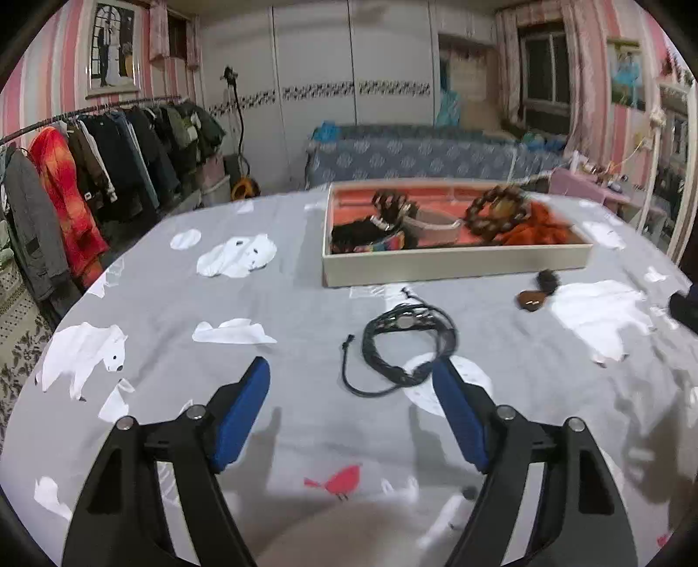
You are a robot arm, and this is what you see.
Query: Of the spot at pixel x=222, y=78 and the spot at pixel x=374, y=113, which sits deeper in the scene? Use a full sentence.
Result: In terms of distance to the camera, between the spot at pixel x=222, y=78 and the spot at pixel x=374, y=113 the larger belongs to the spot at pixel x=374, y=113.
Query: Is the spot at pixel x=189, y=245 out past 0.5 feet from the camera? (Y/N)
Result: Y
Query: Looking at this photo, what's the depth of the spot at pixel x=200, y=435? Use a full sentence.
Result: The distance between the lens and the spot at pixel x=200, y=435 is 0.2 feet.
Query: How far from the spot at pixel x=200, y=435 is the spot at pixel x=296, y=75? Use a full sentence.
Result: The real-world distance between the spot at pixel x=296, y=75 and the spot at pixel x=200, y=435 is approximately 11.7 feet.
